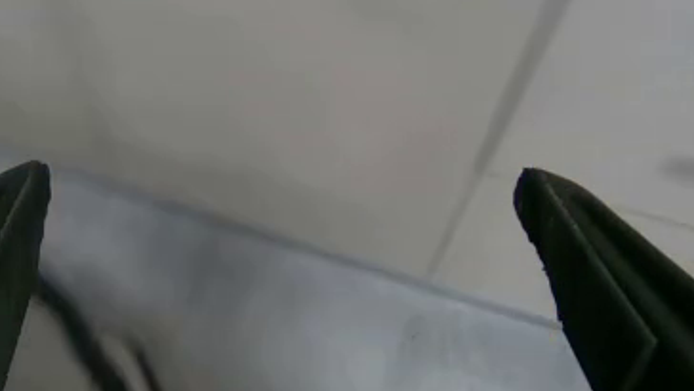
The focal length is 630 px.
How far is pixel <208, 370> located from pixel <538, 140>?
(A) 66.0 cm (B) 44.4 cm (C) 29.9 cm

B

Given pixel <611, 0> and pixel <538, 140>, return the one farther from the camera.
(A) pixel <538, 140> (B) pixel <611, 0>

A

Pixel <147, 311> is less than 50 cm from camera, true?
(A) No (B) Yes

A

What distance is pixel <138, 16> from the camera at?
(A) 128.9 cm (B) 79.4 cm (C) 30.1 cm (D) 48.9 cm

D

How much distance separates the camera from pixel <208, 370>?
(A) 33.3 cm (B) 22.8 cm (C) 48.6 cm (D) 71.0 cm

D

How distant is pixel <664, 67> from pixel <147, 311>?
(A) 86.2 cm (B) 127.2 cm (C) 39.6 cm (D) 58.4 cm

D

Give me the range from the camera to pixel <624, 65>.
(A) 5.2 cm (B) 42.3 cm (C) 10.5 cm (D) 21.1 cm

B

